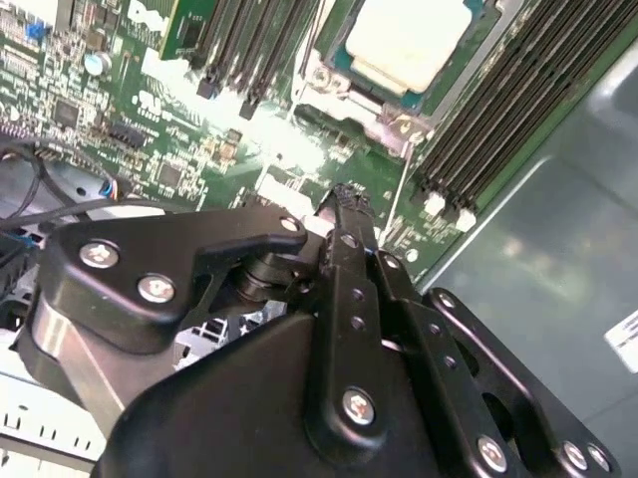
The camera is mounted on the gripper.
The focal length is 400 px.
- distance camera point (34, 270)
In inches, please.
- 9.0 in
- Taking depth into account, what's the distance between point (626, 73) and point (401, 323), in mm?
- 169 mm
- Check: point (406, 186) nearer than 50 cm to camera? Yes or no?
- yes
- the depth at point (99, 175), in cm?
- 22.1 cm
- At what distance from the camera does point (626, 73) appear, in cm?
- 17.5 cm
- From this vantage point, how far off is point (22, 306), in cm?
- 21.0 cm
